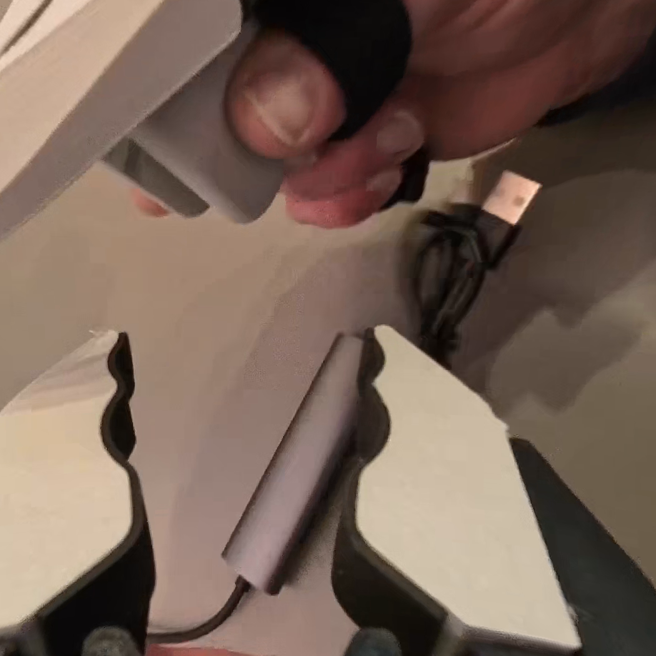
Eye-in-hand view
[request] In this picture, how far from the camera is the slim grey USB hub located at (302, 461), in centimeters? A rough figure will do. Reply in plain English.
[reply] Seen from the camera, the slim grey USB hub located at (302, 461) lies at a depth of 20cm.
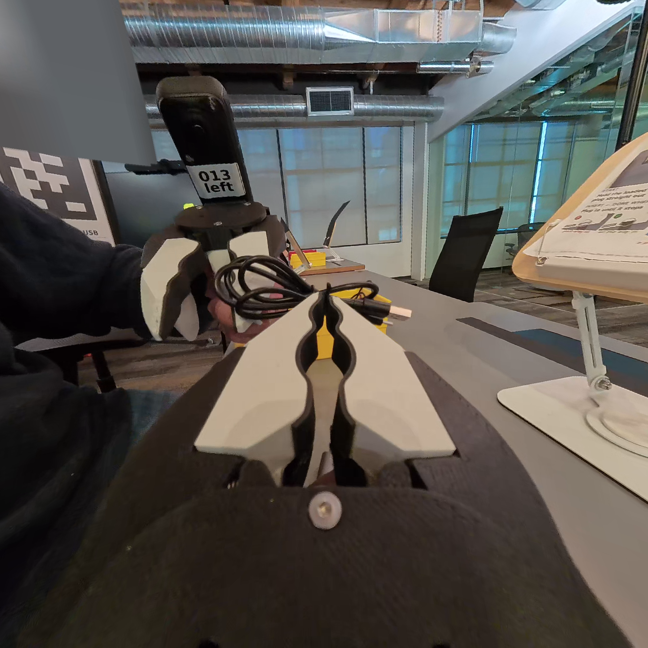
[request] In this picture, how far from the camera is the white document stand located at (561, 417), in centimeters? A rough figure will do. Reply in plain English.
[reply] Seen from the camera, the white document stand located at (561, 417) lies at a depth of 32cm.
